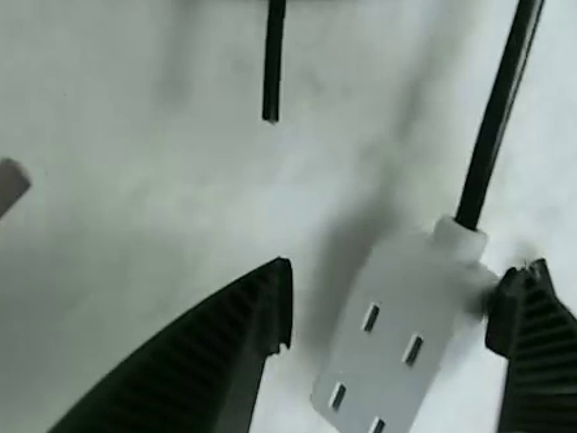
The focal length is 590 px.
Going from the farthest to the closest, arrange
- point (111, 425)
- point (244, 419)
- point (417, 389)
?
point (417, 389), point (244, 419), point (111, 425)

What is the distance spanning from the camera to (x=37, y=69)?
0.16 m

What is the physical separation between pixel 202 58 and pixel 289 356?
86 mm

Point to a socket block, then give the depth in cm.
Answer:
(385, 358), 14.9 cm

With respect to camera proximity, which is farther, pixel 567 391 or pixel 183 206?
pixel 183 206

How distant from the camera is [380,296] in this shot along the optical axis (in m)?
0.15

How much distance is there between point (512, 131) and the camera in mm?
152

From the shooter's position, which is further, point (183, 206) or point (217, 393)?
point (183, 206)

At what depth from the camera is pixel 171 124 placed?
160 mm

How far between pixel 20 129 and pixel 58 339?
0.06 meters

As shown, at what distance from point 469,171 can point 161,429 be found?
0.09m

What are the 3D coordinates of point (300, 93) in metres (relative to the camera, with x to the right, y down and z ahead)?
(0.003, -0.033, 0.155)

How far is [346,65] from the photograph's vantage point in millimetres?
153

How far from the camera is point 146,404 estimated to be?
0.289 ft

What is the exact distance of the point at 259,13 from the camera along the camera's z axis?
0.15 m

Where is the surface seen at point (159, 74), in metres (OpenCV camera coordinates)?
(-0.034, -0.037, 0.157)

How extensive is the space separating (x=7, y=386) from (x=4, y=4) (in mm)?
107

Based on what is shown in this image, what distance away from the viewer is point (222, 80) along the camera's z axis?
0.514 ft
